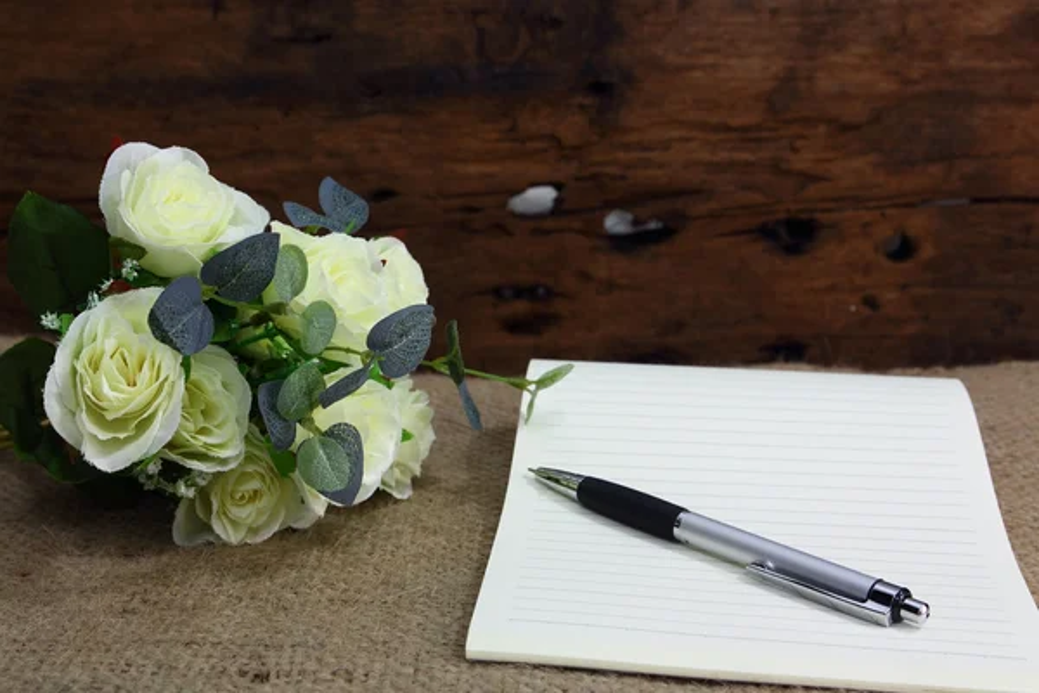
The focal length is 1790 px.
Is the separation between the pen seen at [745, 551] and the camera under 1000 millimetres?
yes
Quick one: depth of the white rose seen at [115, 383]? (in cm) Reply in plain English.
The depth of the white rose seen at [115, 383] is 58 centimetres.
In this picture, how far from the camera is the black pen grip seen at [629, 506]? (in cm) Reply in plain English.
From the lens, the black pen grip seen at [629, 506] is about 62 centimetres away.
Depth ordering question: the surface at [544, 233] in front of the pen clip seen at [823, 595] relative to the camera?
no
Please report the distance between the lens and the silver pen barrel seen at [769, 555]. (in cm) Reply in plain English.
Relative to the camera, the silver pen barrel seen at [769, 555] sits at a depth of 59 centimetres.
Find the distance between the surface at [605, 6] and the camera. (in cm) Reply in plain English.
The estimated depth of the surface at [605, 6] from the camera is 74 centimetres.
